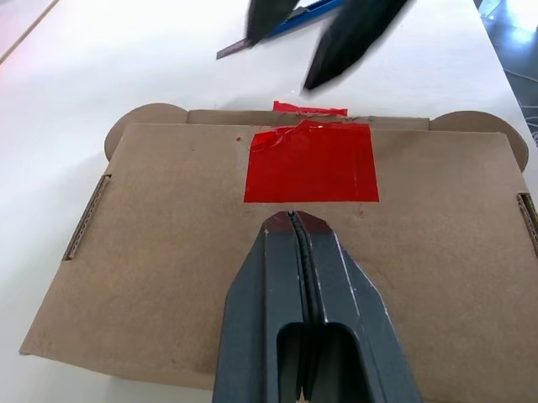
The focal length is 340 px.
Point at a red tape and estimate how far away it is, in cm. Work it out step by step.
Pixel: (311, 162)
Edges: (248, 161), (373, 160)
Size in pixels = √((373 − 248)² + (161 − 160)²) = 125 px
Actual size ≈ 4.5 cm
Depth = focal length × actual size / size in pixels = 340 × 4.5 / 125 = 12.2 cm
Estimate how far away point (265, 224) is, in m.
0.086
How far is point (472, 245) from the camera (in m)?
0.099
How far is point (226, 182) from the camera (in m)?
0.118
